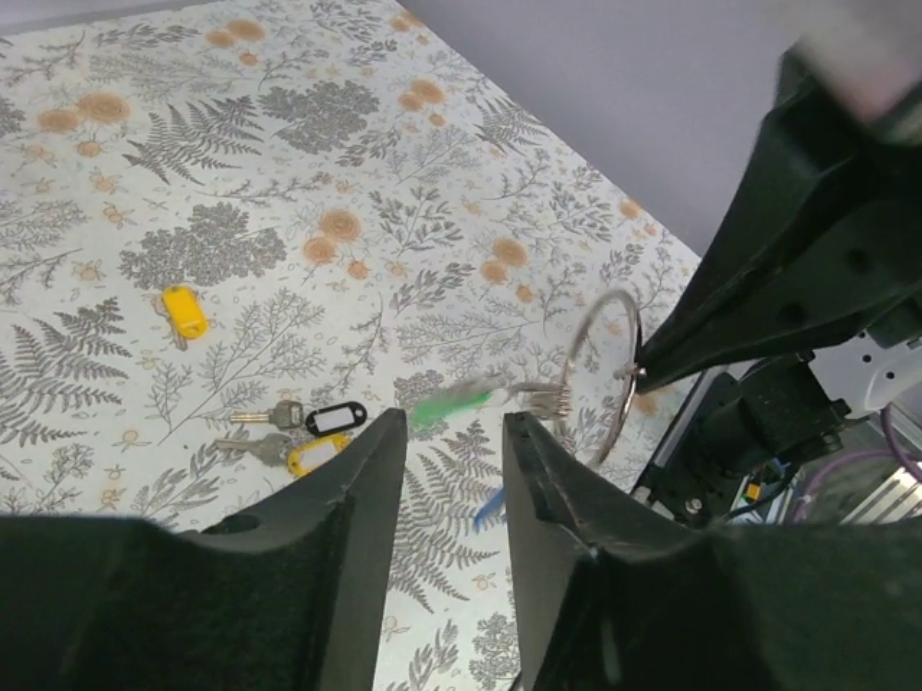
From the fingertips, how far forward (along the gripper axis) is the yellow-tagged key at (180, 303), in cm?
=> Still 22.5 centimetres.
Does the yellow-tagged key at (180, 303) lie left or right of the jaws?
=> Left, no doubt.
